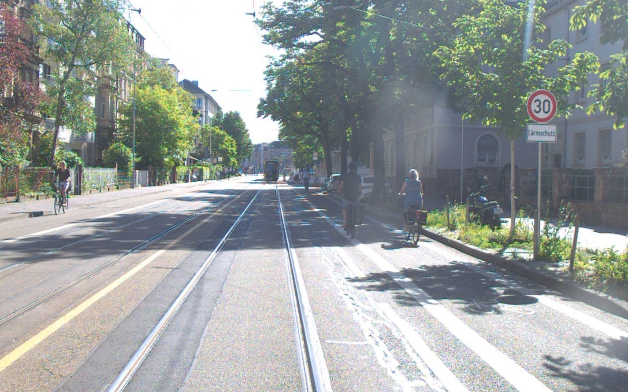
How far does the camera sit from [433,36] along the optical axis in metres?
29.9

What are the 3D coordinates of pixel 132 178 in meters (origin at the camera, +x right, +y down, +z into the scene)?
(-13.93, -1.30, 54.19)

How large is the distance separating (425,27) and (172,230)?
15.0 metres

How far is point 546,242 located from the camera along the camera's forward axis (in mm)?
16138

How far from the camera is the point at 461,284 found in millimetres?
10520

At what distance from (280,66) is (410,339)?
44.7m

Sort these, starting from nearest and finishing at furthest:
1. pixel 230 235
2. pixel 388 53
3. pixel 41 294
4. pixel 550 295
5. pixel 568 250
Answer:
pixel 41 294
pixel 550 295
pixel 568 250
pixel 230 235
pixel 388 53

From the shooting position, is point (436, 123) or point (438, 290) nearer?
point (438, 290)

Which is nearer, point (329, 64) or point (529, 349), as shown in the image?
point (529, 349)

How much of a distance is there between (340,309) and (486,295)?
8.06 feet

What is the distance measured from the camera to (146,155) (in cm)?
6484

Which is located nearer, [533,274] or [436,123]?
[533,274]

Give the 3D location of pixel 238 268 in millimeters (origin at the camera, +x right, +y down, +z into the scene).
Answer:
(-1206, 1101, 11401)

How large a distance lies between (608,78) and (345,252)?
567 cm

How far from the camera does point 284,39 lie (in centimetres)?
3396

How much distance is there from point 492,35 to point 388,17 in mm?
12292

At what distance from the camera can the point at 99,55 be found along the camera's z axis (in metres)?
42.5

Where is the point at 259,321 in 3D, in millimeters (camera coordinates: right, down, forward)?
(-566, 1241, 7411)

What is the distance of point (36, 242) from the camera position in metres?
14.9

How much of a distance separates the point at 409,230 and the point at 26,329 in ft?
40.5

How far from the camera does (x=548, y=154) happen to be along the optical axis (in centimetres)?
4028

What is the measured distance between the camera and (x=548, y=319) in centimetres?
819

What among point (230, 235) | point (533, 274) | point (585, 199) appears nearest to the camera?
point (533, 274)
